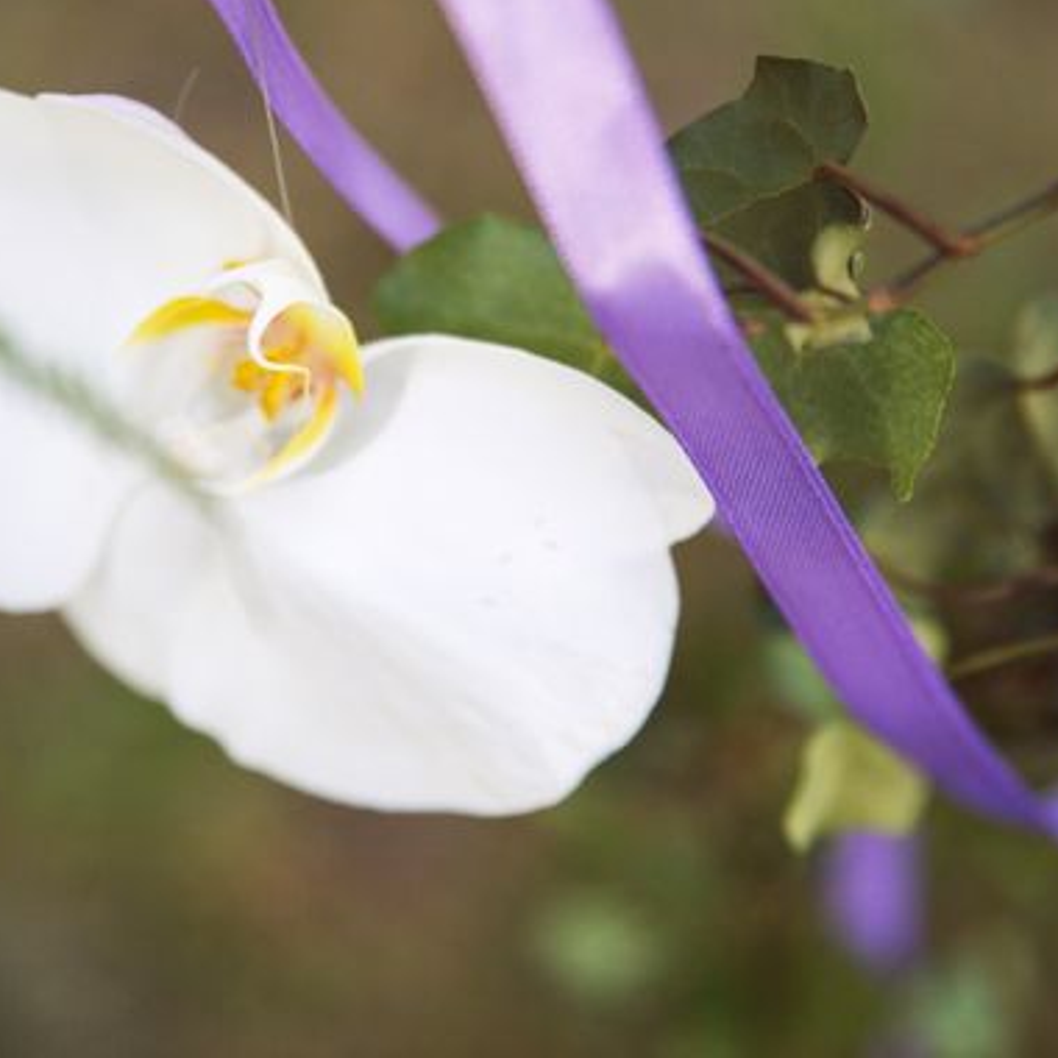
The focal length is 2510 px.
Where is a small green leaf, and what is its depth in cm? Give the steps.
Position in the image: (494, 296)
Edge pixels: (396, 263), (630, 380)
Size in the image = √((630 - 396)² + (380 - 263)²) = 262 px
True size ≈ 2.4 cm
Depth = focal length · true size / size in the image = 2510 · 2.4 / 262 = 23.0 cm
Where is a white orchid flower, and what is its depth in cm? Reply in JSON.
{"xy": [296, 449], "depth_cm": 22.8}
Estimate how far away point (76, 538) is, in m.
0.242
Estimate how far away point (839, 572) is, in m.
0.222
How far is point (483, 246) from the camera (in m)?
0.233
